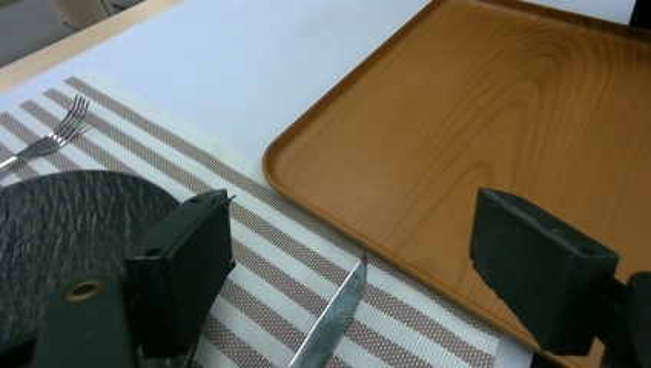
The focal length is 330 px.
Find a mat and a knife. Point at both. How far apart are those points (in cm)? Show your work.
Mat: at (269, 253), depth ~ 22.3 cm
Knife: at (330, 315), depth ~ 19.7 cm
Gap in the image plane ~ 5.1 cm
Depth gap = 22.3 - 19.7 = 2.6 cm
Distance = sqrt(gap in the image plane**2 + depth gap**2) = sqrt(5.1**2 + 2.6**2) = 5.7 cm
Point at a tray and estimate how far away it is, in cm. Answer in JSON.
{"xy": [475, 131], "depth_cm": 28.4}
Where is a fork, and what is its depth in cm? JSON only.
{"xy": [52, 134], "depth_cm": 30.1}
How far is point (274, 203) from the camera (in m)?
0.247
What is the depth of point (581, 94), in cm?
31.2
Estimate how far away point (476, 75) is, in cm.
33.2
